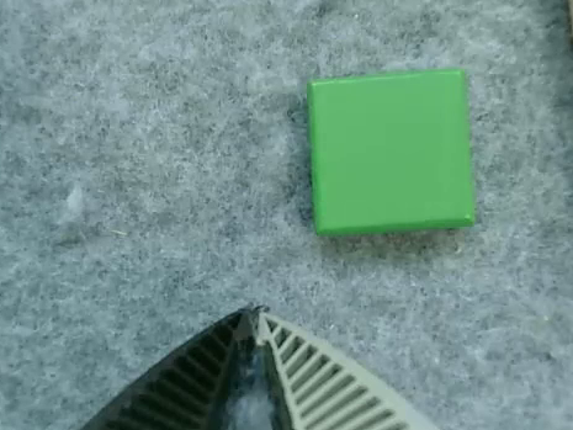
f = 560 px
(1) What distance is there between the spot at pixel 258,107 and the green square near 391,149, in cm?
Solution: About 3.5 centimeters.
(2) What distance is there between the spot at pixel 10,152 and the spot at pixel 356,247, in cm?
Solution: About 9.0 centimeters.
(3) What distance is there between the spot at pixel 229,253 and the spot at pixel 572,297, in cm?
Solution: About 7.9 centimeters.
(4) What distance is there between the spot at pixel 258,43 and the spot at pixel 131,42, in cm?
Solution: About 3.2 centimeters.
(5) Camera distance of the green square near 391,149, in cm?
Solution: Approximately 12.3 centimeters.
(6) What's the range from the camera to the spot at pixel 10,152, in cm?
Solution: Roughly 14.3 centimeters from the viewpoint.
